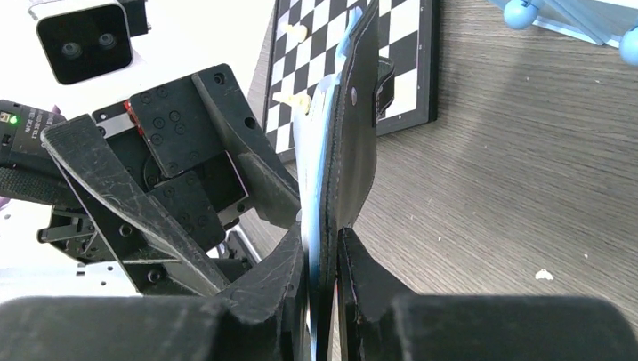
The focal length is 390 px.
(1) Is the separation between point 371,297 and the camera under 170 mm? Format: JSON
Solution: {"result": true}
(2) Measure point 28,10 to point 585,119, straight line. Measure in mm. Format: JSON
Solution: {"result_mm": 298}
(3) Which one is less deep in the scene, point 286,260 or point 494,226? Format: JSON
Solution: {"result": "point 286,260"}
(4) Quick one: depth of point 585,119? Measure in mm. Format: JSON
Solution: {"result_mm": 223}
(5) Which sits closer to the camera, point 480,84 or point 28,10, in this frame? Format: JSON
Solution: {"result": "point 28,10"}
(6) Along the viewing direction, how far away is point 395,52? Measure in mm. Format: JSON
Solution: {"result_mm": 346}
